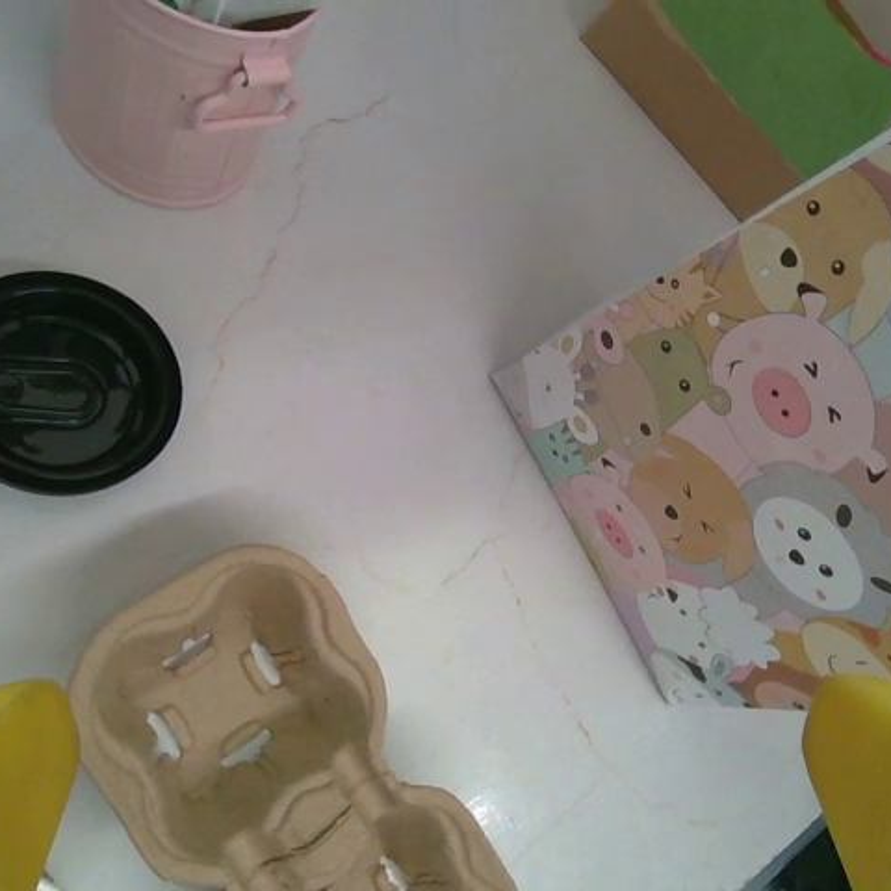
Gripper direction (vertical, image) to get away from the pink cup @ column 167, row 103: down.
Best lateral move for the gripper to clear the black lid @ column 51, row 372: right.
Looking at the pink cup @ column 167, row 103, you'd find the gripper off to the right in this shot.
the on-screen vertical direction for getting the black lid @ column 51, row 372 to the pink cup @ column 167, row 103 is up
